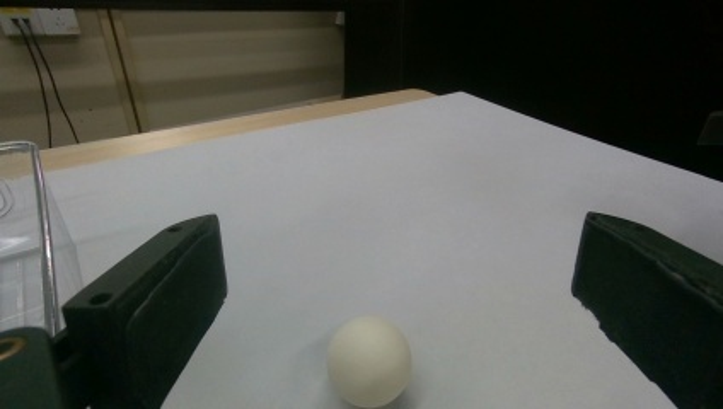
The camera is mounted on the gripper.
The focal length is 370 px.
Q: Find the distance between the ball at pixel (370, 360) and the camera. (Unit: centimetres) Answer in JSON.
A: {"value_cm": 16.0}
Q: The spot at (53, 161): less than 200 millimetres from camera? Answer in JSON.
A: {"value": false}
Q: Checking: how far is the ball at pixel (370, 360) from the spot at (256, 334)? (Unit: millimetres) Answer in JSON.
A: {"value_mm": 77}
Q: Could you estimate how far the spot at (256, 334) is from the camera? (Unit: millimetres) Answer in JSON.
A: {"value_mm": 205}
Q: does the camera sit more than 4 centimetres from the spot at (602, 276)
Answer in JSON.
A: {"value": true}
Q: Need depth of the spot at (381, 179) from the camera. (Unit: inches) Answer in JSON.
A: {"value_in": 14.3}
